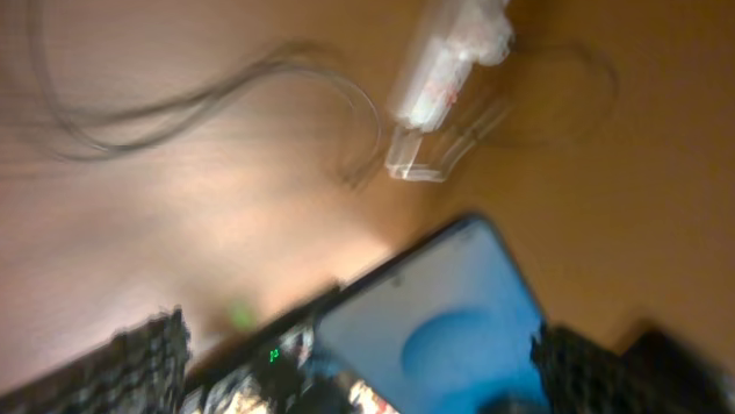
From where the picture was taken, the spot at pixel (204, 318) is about 39.7cm away.
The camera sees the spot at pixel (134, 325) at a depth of 31.7cm.
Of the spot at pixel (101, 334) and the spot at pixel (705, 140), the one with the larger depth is the spot at pixel (705, 140).
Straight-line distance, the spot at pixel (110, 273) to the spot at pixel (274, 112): 17.3cm.
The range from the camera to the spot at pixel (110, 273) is 26.9cm.
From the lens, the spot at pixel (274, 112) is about 31.7cm away.
